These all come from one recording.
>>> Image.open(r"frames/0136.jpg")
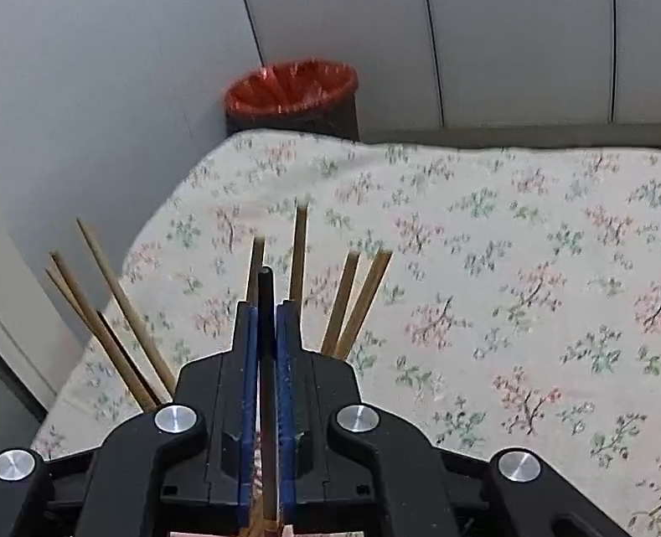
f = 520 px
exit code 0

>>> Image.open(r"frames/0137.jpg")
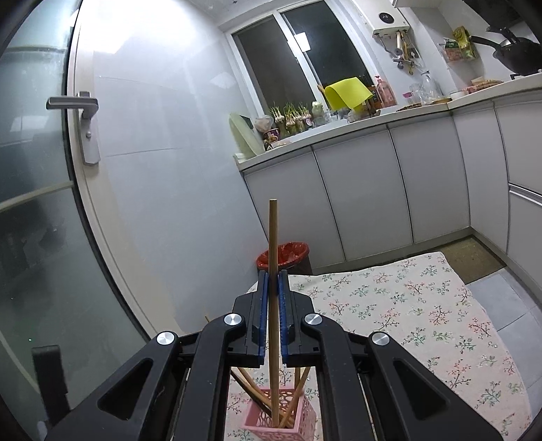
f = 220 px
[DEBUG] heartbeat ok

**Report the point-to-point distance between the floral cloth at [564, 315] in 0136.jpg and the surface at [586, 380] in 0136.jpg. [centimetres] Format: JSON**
{"result_cm": 6.7}

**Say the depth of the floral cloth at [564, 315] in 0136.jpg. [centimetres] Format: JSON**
{"result_cm": 40.4}

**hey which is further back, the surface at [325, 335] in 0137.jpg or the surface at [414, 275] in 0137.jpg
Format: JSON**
{"result": "surface at [414, 275] in 0137.jpg"}

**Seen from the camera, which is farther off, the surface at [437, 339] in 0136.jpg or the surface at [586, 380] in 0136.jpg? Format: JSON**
{"result": "surface at [437, 339] in 0136.jpg"}

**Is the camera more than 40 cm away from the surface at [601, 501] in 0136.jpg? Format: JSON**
{"result": false}

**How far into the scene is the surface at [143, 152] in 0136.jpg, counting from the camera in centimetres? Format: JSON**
{"result_cm": 74.0}

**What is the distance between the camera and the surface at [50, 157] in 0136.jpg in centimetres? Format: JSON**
{"result_cm": 55.9}

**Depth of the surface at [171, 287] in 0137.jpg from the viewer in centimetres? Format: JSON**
{"result_cm": 55.6}

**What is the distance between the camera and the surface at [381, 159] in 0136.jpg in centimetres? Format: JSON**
{"result_cm": 61.7}

